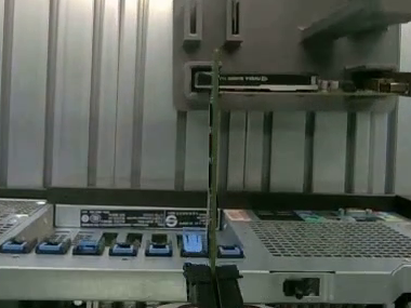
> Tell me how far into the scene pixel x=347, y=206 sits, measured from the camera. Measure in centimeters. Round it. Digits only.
39
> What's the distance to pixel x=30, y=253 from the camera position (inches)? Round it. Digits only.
9
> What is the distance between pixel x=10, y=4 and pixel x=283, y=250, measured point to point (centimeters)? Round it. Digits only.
31
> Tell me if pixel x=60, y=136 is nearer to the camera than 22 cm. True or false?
False
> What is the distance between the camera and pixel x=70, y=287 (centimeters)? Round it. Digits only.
22
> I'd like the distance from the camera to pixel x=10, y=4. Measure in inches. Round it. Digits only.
14
